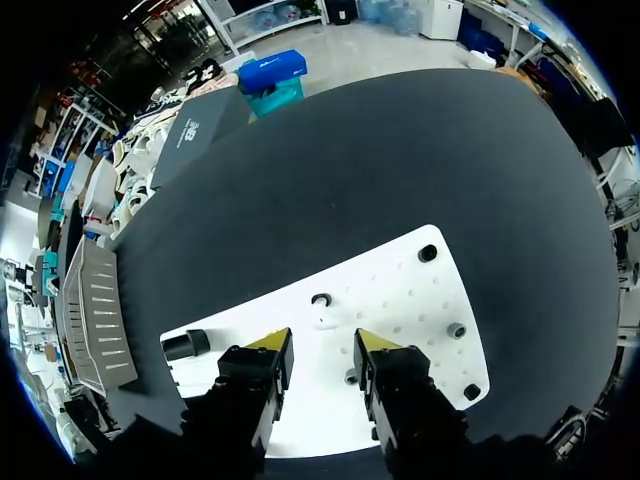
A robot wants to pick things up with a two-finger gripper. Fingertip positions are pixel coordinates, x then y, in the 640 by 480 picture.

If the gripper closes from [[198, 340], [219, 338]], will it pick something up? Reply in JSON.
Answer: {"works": true}

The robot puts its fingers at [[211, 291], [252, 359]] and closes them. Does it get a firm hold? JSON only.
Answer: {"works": false, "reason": "misses"}

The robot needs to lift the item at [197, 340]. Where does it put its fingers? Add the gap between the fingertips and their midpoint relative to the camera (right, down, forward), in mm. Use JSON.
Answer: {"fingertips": [[194, 305], [226, 371]], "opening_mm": 65, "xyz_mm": [-99, 75, 151]}

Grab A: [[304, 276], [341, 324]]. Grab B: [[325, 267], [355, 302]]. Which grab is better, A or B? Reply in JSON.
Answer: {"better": "A", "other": "misses"}

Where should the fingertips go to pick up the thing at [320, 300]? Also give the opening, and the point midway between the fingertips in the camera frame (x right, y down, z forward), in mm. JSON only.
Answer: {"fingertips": [[307, 283], [337, 317]], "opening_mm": 32, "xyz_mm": [-1, 35, 145]}

